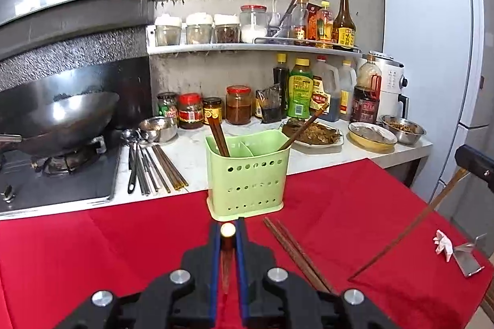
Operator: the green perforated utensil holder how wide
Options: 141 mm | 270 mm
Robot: 141 mm
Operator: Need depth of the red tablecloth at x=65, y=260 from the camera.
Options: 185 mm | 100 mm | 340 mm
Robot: 340 mm
